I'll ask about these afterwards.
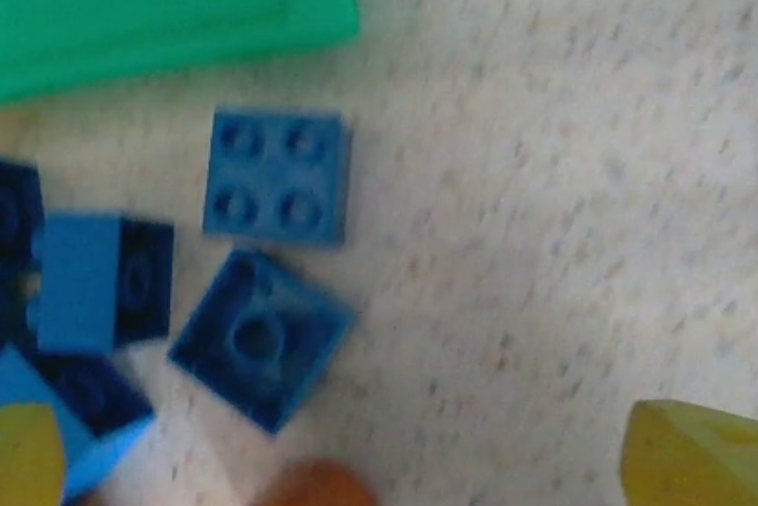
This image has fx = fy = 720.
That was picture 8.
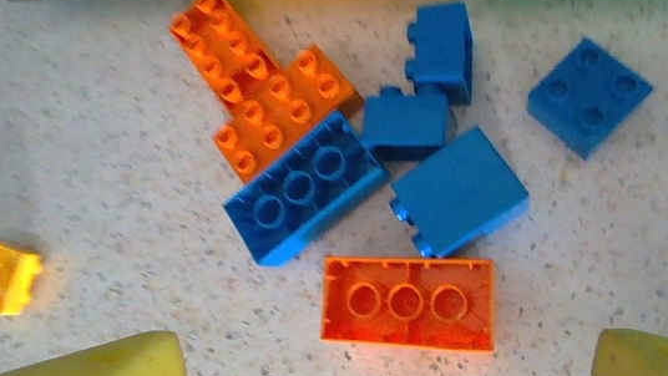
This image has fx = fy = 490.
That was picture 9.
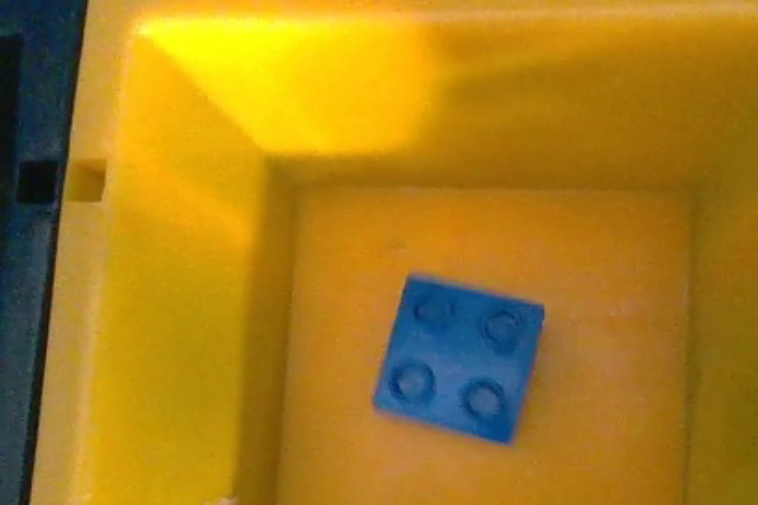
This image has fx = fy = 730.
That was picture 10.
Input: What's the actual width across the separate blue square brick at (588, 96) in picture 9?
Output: About 34 millimeters.
